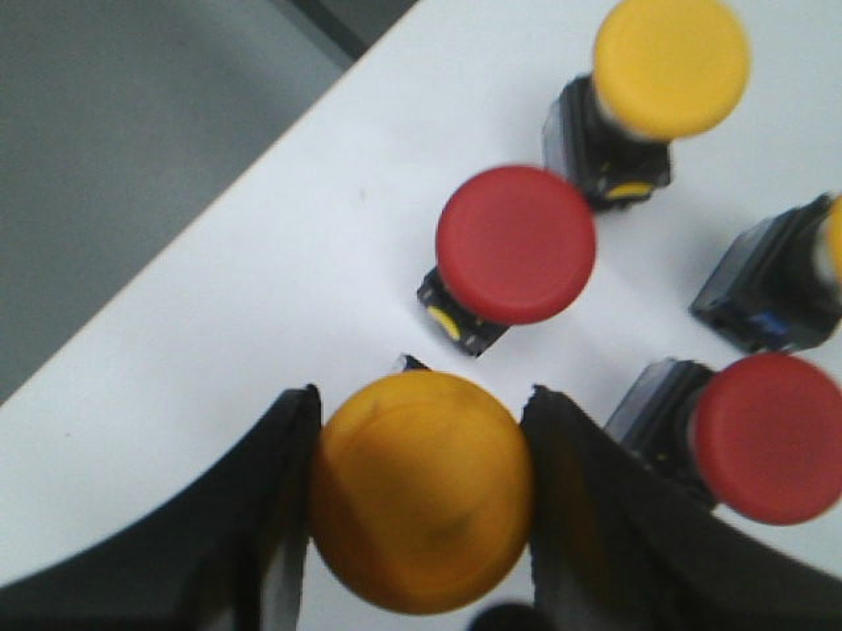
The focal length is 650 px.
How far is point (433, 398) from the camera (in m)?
0.11
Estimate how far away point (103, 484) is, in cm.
21.2
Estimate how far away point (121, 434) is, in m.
0.21
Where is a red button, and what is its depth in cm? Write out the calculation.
Pixel: (767, 441)
Opposite edges: (767, 354), (767, 522)
Size in the image = 522 - 354 = 168 px
Physical size ≈ 3.7 cm
Distance = focal length × physical size / size in the image = 650 × 3.7 / 168 = 14.3 cm
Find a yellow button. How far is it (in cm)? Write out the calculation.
Pixel: (671, 58)
Opposite edges: (594, 70), (749, 70)
Size in the image = 749 - 594 = 155 px
Physical size ≈ 3.7 cm
Distance = focal length × physical size / size in the image = 650 × 3.7 / 155 = 15.5 cm
